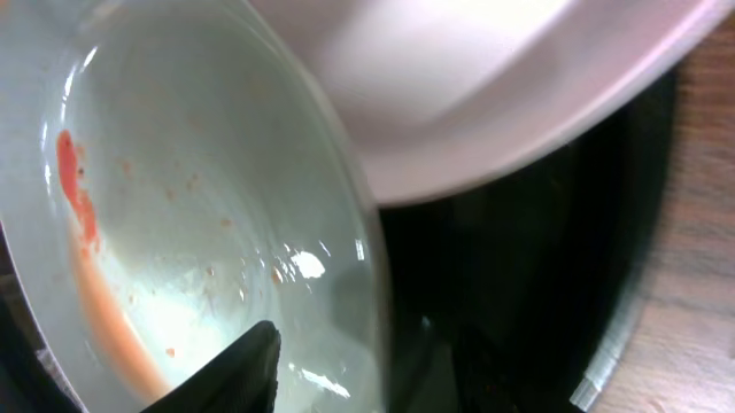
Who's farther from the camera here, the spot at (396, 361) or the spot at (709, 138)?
the spot at (396, 361)
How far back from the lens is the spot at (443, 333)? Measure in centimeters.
12.2 centimetres
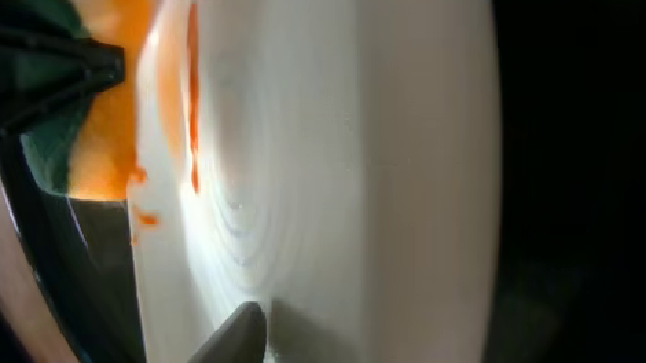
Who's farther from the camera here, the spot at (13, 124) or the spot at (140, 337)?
the spot at (140, 337)
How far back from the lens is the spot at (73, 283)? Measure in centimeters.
27.9 centimetres
